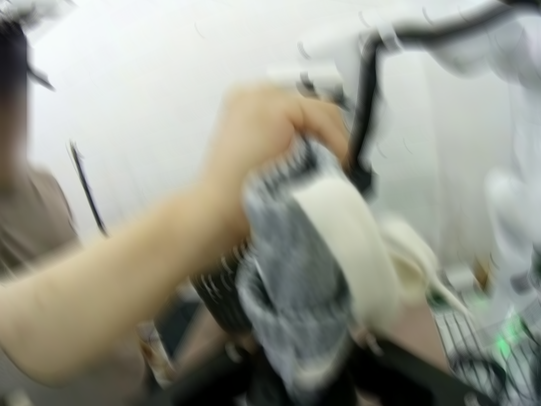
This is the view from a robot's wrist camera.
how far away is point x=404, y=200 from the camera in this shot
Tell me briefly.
Estimated at 5.5 feet.
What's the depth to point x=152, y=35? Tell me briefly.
Roughly 5.2 feet.
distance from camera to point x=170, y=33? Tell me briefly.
5.1 feet or so.
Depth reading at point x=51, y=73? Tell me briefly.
5.7 feet.
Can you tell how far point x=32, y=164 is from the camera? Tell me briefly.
Around 6.7 feet.
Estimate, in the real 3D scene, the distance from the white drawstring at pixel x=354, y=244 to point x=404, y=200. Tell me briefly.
It's about 5.8 feet.
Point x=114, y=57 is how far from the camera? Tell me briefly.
5.4 feet, roughly.
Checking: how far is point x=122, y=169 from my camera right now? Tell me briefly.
Roughly 6.2 feet from the viewpoint.
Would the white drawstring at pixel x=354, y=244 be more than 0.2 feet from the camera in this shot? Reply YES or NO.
YES
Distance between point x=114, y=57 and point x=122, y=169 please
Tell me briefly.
Looks like 2.5 feet.
